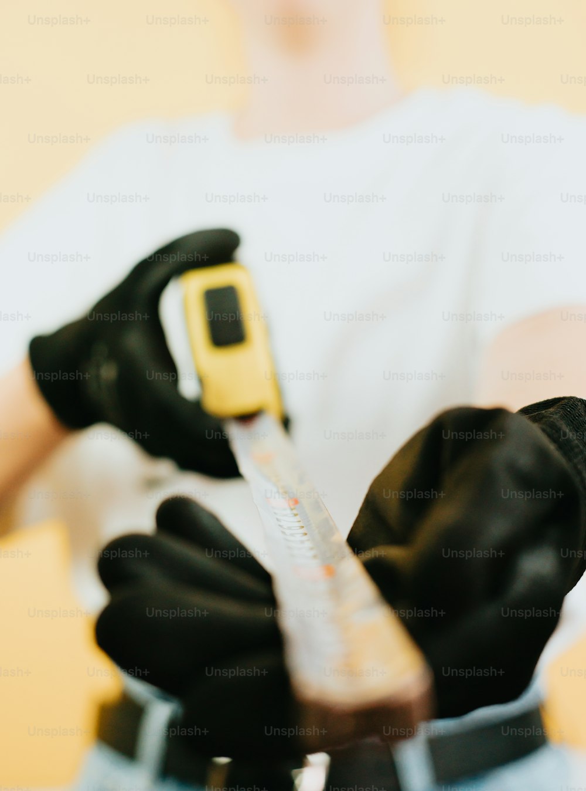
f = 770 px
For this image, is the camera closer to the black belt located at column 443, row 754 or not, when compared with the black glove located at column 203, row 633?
Nope
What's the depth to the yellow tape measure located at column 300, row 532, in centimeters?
36.2
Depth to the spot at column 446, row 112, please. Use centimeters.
69.9
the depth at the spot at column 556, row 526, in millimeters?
338
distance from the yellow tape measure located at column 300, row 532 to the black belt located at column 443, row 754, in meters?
0.221
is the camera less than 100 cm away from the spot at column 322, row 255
Yep
